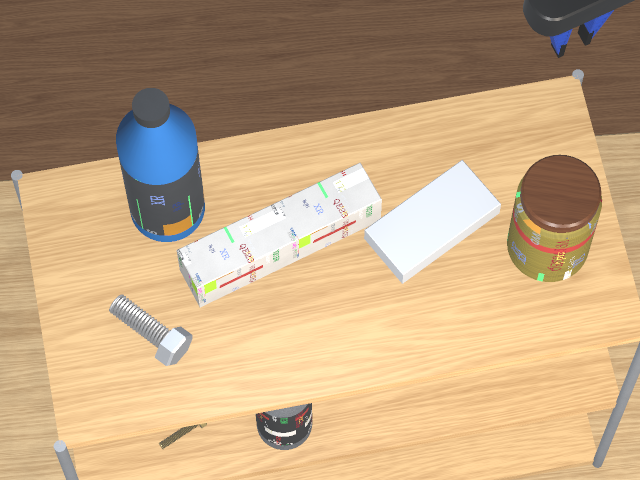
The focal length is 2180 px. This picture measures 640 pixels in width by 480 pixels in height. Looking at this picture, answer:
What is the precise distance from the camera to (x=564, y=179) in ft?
5.990

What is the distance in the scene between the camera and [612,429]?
213.9 cm

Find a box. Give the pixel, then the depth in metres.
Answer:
[279,234], 1.889 metres

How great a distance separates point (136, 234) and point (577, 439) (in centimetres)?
57.4

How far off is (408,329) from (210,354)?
17.4 centimetres

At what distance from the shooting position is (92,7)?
10.344ft

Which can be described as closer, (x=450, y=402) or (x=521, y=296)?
(x=521, y=296)

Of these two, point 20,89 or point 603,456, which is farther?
point 20,89

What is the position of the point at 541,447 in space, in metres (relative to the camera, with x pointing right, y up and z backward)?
(0.229, -0.214, -2.255)

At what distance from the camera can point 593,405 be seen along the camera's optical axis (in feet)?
6.812

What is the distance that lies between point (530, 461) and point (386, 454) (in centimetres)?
14.8

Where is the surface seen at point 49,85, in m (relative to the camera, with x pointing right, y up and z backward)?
(-0.384, 0.220, -3.105)

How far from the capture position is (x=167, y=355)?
1.870m

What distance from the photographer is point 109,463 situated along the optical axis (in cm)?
205.5

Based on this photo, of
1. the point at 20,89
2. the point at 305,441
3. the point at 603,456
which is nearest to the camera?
the point at 305,441

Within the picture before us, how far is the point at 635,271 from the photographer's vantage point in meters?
2.343

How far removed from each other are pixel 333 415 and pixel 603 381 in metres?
0.260

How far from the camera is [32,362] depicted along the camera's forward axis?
2.305m
